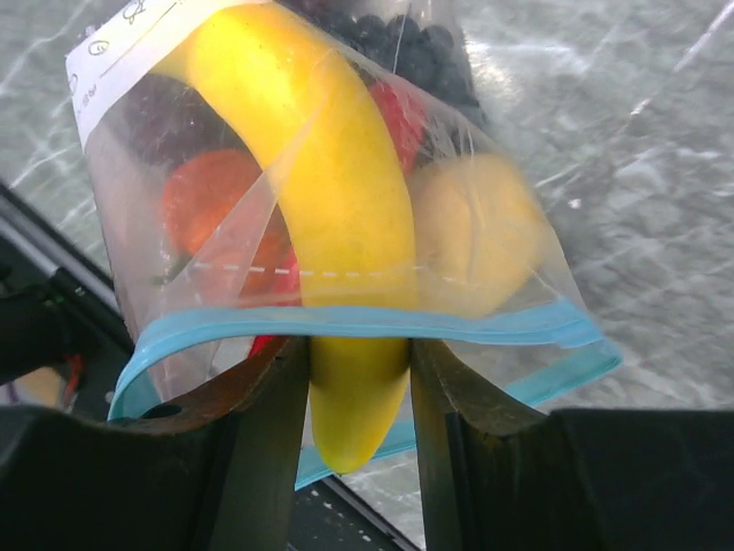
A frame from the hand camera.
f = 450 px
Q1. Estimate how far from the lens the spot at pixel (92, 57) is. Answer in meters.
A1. 0.134 meters

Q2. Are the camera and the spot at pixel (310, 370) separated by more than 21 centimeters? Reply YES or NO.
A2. NO

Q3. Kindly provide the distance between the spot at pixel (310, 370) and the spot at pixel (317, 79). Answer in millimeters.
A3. 81 millimeters

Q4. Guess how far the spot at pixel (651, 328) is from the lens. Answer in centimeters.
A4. 25.2 centimeters

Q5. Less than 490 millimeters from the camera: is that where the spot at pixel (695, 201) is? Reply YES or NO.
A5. YES

